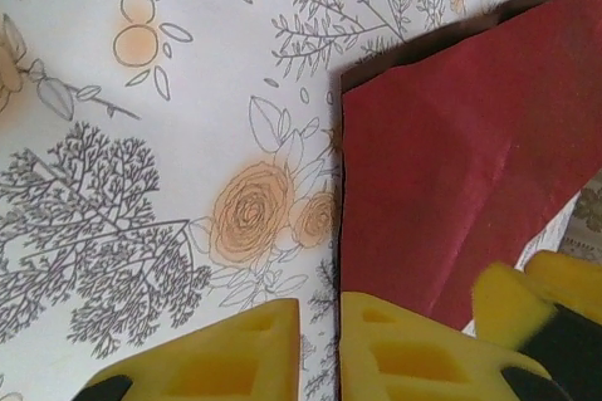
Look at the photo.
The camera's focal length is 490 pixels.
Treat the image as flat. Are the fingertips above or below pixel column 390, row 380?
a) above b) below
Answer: a
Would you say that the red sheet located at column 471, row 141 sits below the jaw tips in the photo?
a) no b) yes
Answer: a
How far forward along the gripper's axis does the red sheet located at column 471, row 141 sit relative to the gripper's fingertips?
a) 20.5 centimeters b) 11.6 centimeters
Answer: a
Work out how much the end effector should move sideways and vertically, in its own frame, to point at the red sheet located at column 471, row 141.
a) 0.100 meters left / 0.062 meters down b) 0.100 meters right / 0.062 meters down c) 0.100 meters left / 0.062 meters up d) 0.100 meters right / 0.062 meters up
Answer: b
